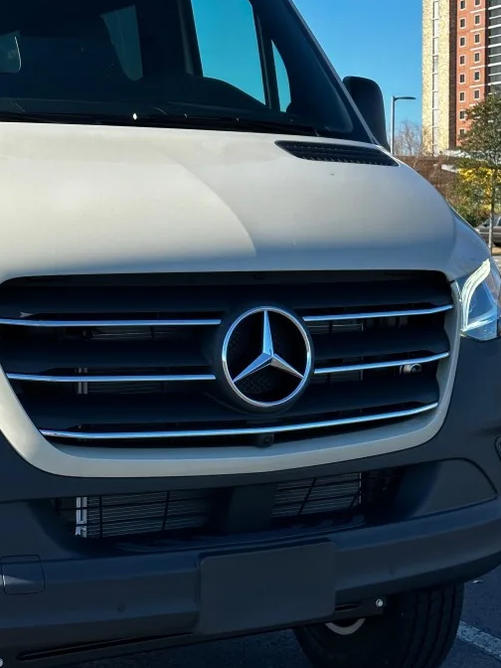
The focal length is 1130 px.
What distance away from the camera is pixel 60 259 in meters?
2.48

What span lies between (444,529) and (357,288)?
0.65 meters

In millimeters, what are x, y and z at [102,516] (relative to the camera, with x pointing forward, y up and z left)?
(2560, -405, 328)

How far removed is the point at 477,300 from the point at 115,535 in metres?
1.16

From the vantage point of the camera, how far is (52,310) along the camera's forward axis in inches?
97.4

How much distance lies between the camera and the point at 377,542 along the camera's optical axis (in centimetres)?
274

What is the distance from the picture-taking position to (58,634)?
2450 millimetres

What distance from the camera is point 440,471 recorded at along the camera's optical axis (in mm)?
2887

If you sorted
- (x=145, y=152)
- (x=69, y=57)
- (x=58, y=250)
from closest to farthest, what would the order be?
(x=58, y=250), (x=145, y=152), (x=69, y=57)

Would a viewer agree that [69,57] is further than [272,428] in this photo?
Yes

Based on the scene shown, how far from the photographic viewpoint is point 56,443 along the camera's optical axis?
246 cm

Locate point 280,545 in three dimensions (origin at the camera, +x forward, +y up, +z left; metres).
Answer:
(2.64, -0.49, -0.07)

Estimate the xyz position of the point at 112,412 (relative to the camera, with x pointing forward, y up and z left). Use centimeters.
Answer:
(252, -17, 30)

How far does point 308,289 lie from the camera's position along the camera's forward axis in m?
2.73

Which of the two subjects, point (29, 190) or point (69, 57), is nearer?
point (29, 190)

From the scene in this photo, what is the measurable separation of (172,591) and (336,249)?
0.89m

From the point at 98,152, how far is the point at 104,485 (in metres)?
0.92

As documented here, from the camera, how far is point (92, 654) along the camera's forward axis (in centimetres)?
259

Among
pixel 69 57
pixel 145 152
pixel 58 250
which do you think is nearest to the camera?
pixel 58 250

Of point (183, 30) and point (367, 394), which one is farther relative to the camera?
point (183, 30)

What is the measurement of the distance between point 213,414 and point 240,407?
0.06 metres

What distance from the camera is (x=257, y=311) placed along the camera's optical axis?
2593mm

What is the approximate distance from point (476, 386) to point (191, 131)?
1115 millimetres
